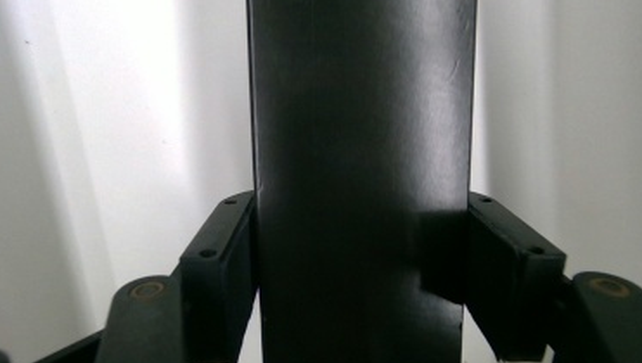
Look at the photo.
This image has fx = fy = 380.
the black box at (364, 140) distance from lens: 8.0 centimetres
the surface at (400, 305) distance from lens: 8.1 centimetres
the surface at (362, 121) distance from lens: 7.9 centimetres
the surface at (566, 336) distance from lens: 6.3 centimetres
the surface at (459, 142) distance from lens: 8.1 centimetres
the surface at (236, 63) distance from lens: 13.1 centimetres
